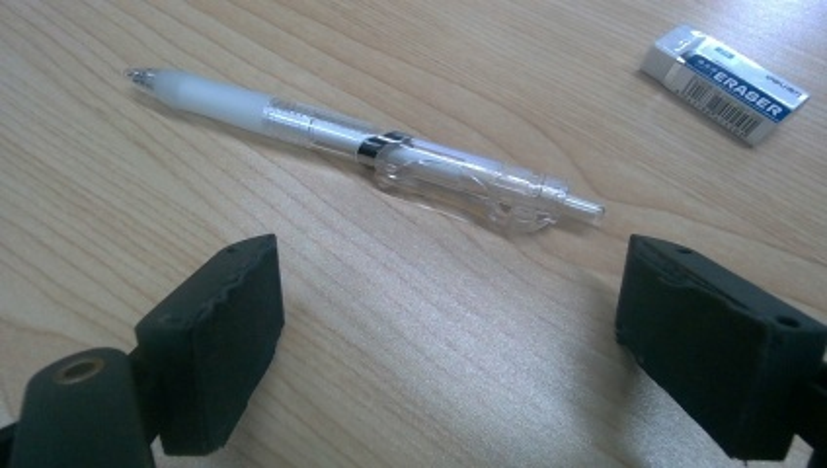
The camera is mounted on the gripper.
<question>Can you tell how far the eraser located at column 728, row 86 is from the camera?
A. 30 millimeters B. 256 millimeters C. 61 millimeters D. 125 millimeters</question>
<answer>D</answer>
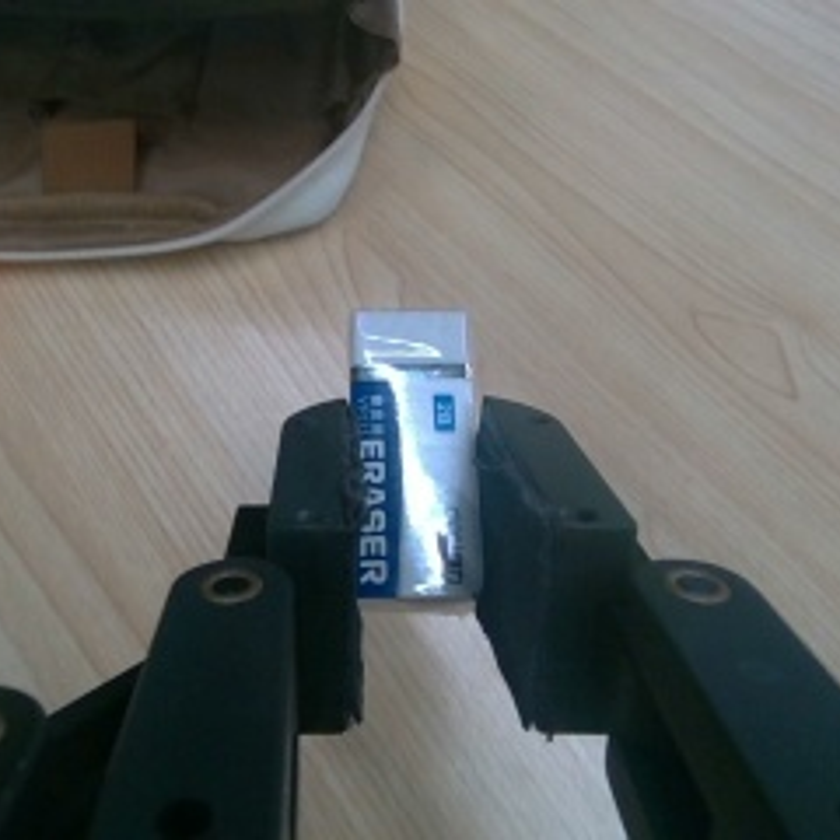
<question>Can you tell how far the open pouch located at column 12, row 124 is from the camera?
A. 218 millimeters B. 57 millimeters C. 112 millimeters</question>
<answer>A</answer>
